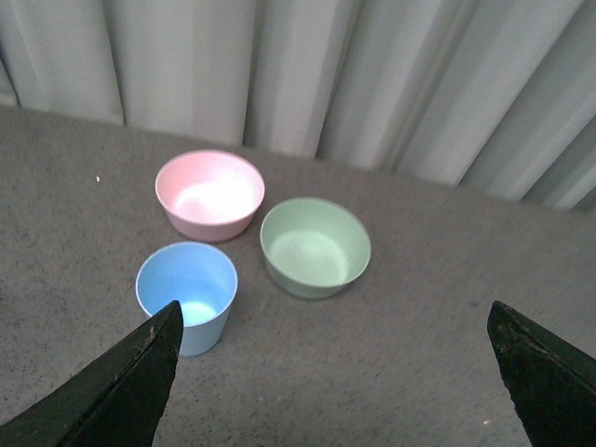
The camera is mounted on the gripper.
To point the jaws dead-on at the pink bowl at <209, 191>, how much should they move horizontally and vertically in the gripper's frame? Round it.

left 12 cm and down 12 cm

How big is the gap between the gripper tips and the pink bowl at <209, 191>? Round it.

39 cm

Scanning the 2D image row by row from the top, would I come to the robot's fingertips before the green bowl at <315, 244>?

no

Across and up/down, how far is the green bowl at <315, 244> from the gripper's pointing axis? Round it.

right 1 cm and down 17 cm

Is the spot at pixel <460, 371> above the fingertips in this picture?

no

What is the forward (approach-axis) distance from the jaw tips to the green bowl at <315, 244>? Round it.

29 cm

